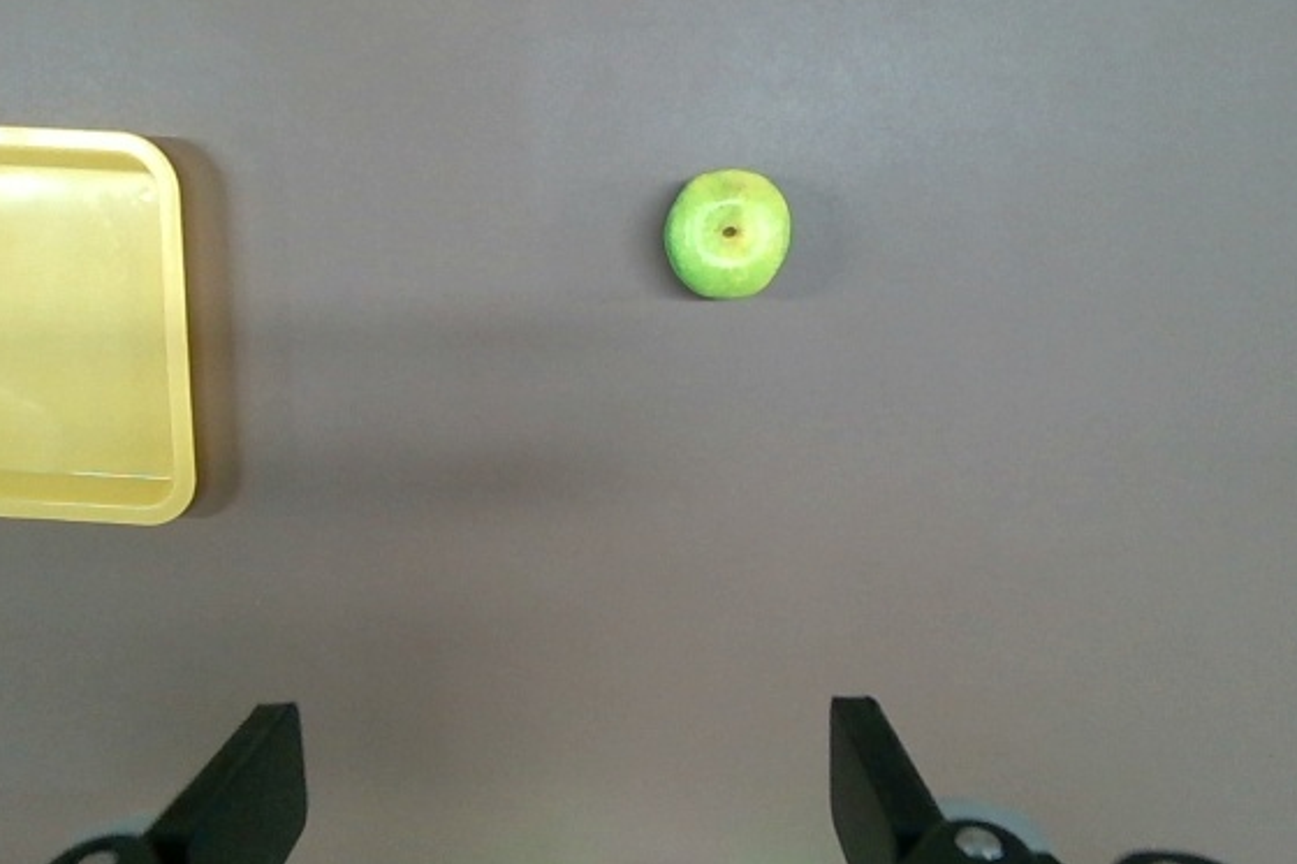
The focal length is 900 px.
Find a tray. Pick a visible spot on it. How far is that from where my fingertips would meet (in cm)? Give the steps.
Where the fingertips would meet: at (567, 716), depth ~ 16.4 cm
Tray: at (22, 316), depth ~ 61.1 cm
Ahead = object depth - fingertip depth = 61.1 - 16.4 = 44.7 cm
Right of the fingertips ~ -40.5 cm
Down from the fingertips ~ -11.1 cm
Distance = sqrt(ahead**2 + right**2 + down**2) = sqrt(44.7**2 + (-40.5)**2 + (-11.1)**2) = 61.3 cm
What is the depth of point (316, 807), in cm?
69.5
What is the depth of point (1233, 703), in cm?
64.7
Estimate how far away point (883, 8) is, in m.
0.552
